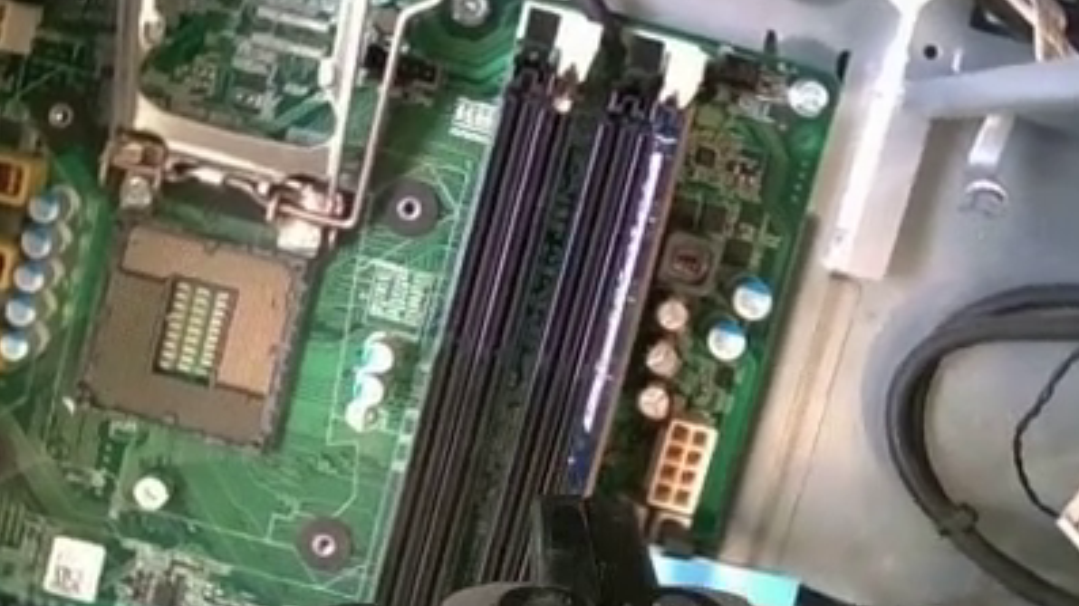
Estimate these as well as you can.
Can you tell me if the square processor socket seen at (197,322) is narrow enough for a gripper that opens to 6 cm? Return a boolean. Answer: true
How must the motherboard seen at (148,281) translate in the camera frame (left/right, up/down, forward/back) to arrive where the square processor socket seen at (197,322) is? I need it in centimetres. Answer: right by 0.9 cm, down by 0.9 cm, forward by 0.3 cm
